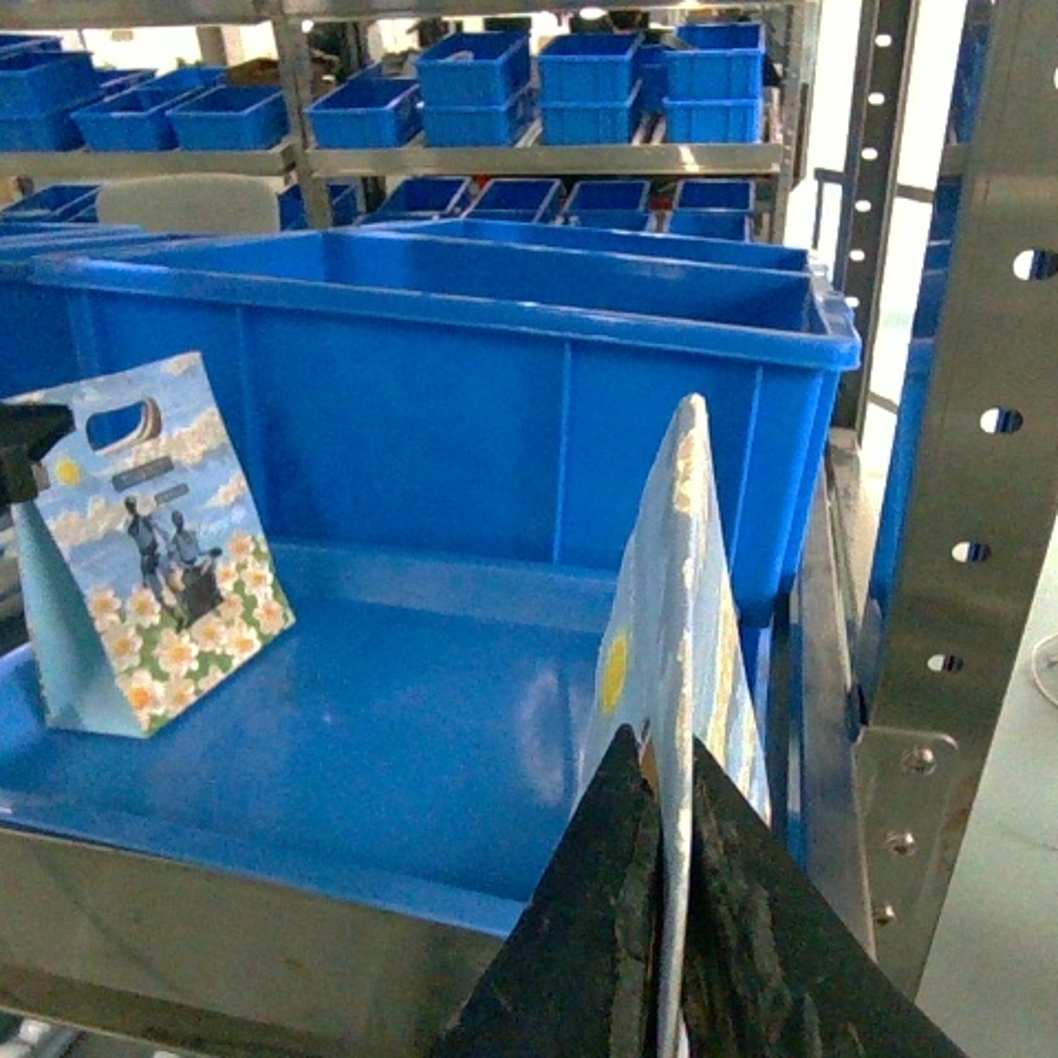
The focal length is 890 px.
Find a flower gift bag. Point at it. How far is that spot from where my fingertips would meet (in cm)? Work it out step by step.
Where the fingertips would meet: pixel (661, 750), depth ~ 10.1 cm
Flower gift bag: pixel (153, 594), depth ~ 39.6 cm
Ahead = object depth - fingertip depth = 39.6 - 10.1 = 29.5 cm
Right of the fingertips ~ -20.2 cm
Down from the fingertips ~ -0.3 cm
Total distance = sqrt(ahead**2 + right**2 + down**2) = sqrt(29.5**2 + (-20.2)**2 + (-0.3)**2) = 35.8 cm
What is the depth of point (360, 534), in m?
0.536
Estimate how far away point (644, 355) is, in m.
0.454
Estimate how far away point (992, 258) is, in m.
0.263
